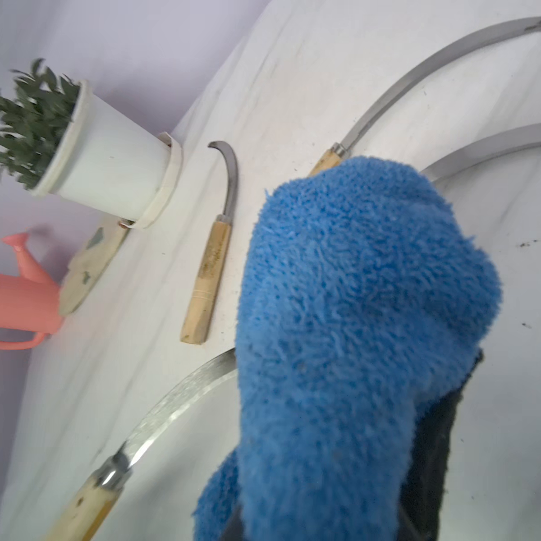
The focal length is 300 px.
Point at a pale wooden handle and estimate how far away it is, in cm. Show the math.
Position in the image: (198, 318)
Opposite edges: (191, 343), (223, 222)
Span in pixels = √((223 − 191)² + (343 − 222)²) = 125 px
Physical span ≈ 12.6 cm
Depth = focal length × physical span ÷ span in pixels = 300 × 12.6 ÷ 125 = 30.2 cm
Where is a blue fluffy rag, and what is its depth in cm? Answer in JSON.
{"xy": [411, 277], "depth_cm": 6.5}
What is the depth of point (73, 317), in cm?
60.0
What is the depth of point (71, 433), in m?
0.46
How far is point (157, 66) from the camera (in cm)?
50.5
